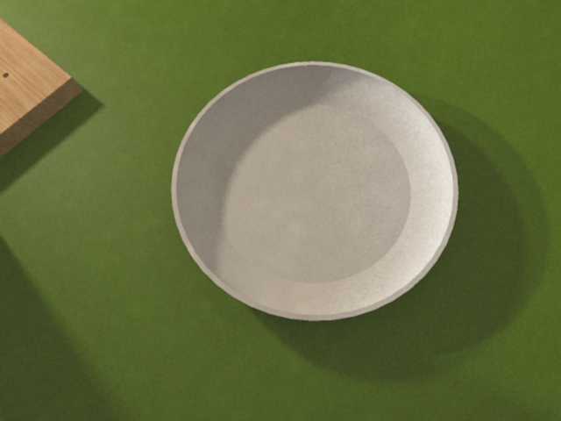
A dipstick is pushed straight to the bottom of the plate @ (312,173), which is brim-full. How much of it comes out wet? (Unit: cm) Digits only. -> 2.0
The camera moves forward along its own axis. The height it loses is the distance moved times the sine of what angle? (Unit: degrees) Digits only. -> 69
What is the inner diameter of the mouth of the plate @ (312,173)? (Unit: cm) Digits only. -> 19.6
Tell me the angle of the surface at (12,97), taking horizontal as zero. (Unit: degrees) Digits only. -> 0
